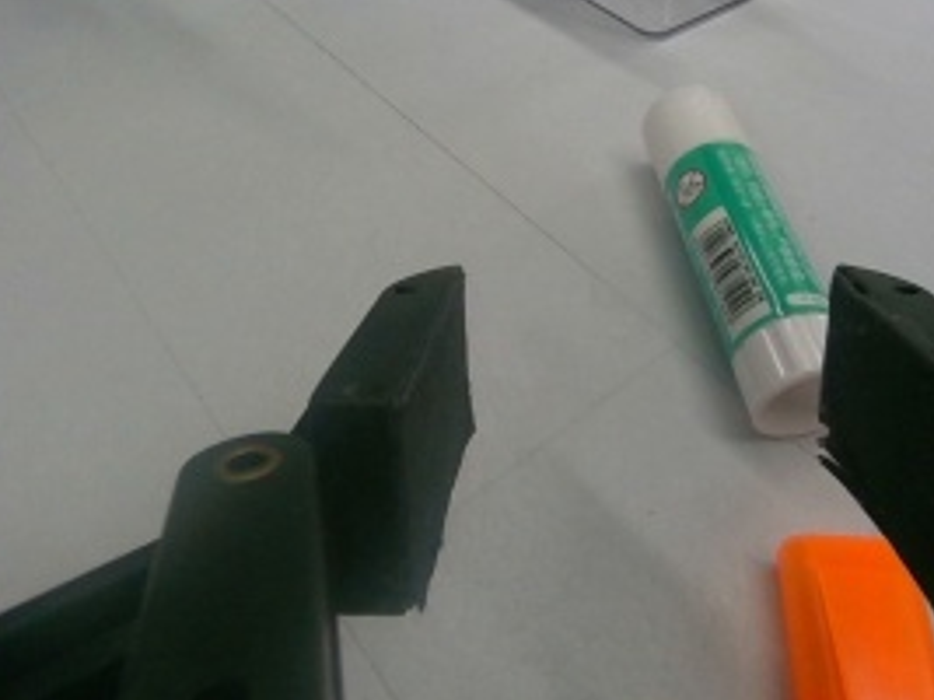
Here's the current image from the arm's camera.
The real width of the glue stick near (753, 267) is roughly 0.9 inches.
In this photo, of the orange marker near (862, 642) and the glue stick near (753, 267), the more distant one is the glue stick.
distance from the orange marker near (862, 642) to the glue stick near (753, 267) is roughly 3.0 inches
